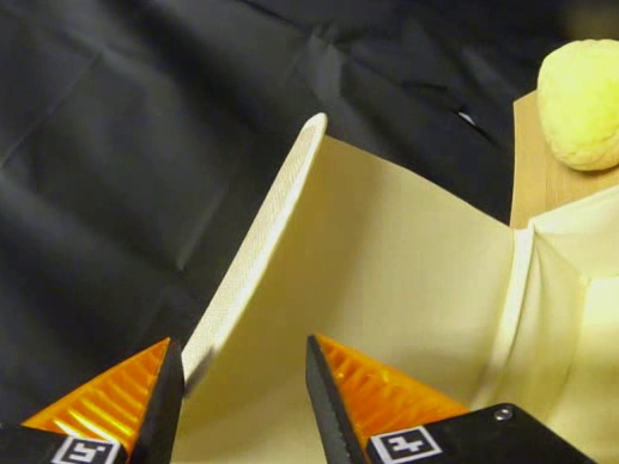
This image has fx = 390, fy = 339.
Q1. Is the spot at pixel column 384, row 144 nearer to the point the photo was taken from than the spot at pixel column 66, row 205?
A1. No.

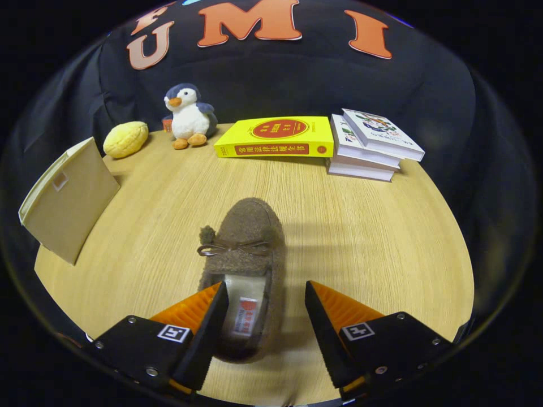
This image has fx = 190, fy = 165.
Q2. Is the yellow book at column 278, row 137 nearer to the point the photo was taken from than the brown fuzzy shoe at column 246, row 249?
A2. No.

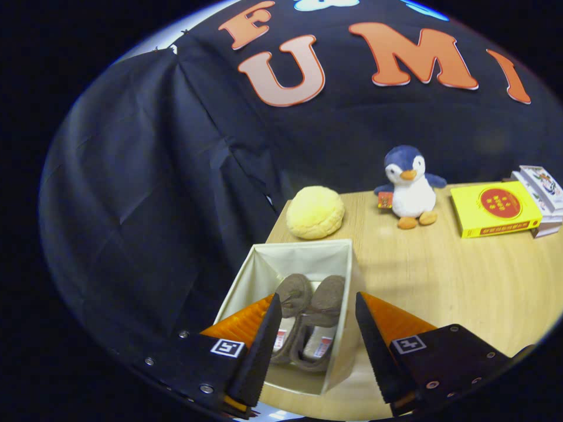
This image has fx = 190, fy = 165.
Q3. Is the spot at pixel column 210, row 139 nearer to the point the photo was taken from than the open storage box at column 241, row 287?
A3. No.

